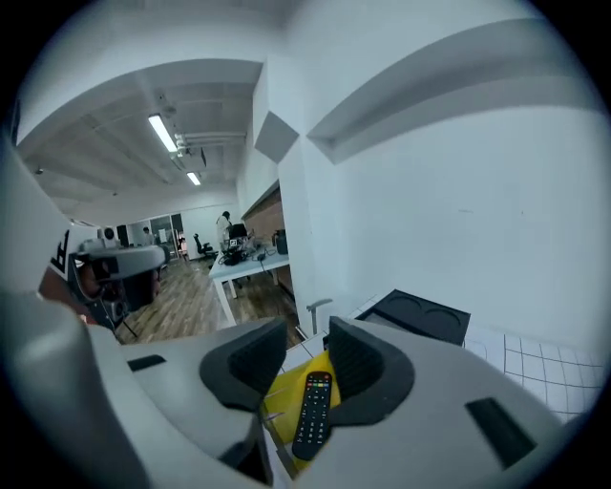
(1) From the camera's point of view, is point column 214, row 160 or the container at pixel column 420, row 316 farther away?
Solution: point column 214, row 160
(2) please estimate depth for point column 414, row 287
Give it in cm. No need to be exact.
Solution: Roughly 48 cm from the viewpoint.
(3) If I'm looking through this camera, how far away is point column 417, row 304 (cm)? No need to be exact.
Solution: The camera is 28 cm from point column 417, row 304.
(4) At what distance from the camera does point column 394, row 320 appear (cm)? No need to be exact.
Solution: 26 cm.
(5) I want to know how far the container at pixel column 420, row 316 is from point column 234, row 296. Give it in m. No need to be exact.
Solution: Straight line: 2.51 m.
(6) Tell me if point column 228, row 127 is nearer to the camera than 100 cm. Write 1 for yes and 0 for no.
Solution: 0
